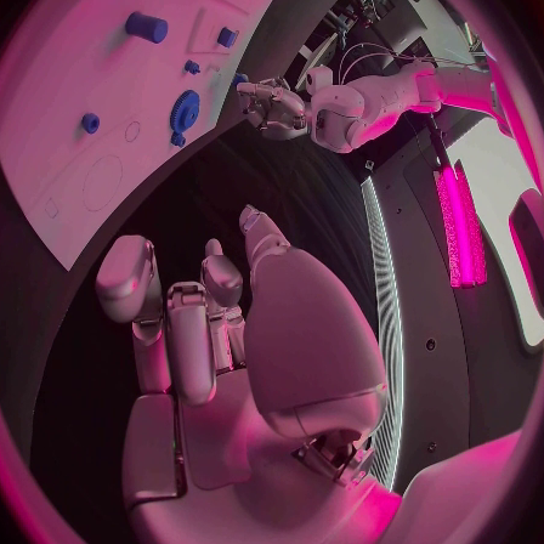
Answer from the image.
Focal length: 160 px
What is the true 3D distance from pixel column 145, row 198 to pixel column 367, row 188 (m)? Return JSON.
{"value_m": 2.874}
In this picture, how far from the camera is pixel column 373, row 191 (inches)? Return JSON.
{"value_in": 84.4}
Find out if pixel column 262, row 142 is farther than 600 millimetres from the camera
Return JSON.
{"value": true}
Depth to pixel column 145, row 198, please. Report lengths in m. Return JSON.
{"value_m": 0.248}
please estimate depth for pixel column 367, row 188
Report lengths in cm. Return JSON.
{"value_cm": 227.8}
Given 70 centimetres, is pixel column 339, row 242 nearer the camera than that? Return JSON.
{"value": false}
